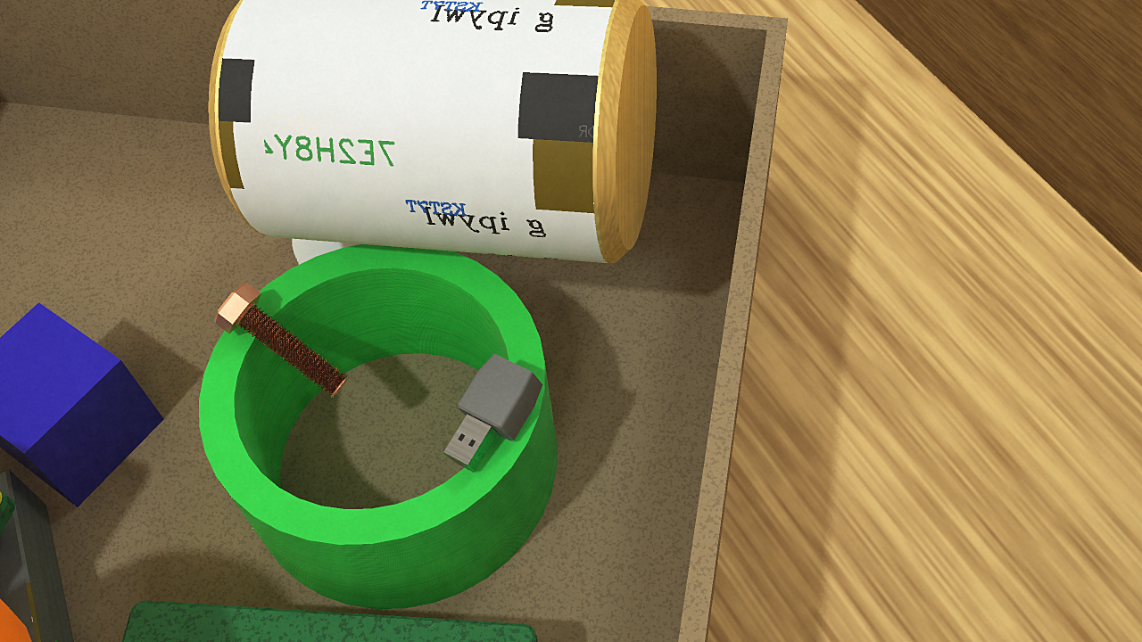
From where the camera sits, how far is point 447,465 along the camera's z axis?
0.37m

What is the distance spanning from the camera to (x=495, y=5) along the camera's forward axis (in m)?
0.31

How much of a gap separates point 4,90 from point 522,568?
27.9cm

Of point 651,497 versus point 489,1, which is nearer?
point 489,1

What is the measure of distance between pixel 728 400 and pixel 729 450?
14 millimetres

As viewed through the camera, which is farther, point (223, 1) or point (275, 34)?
point (223, 1)

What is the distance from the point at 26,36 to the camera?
16.81 inches

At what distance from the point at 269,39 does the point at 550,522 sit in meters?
0.16

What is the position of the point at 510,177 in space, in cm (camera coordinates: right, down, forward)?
(-1.5, -3.6, 30.2)

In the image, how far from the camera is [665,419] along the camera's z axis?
14.62 inches

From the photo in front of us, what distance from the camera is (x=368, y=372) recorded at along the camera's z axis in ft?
1.27

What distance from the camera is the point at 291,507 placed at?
310 millimetres

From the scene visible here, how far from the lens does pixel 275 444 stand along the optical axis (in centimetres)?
36.5

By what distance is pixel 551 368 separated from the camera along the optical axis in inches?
15.10

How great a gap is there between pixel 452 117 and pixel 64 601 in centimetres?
18.4

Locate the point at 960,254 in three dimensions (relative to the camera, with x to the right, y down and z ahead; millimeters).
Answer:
(130, -22, 402)

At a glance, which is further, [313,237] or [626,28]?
[313,237]
